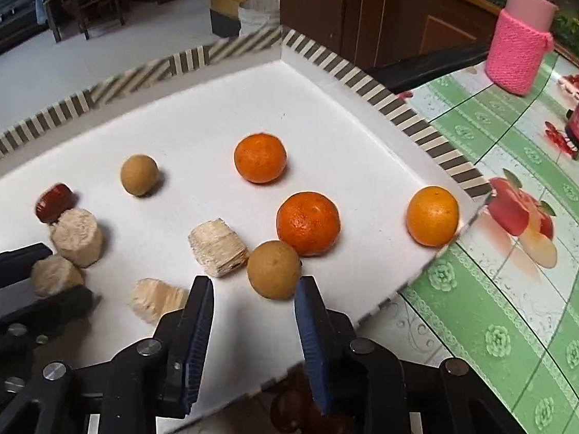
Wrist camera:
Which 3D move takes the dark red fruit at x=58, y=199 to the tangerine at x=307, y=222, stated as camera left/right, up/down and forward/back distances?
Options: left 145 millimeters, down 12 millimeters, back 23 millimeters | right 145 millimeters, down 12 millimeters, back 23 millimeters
right 145 millimeters, down 12 millimeters, back 23 millimeters
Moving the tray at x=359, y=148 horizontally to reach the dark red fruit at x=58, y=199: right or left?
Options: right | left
left
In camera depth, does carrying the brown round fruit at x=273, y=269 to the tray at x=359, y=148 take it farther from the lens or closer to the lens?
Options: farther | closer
farther
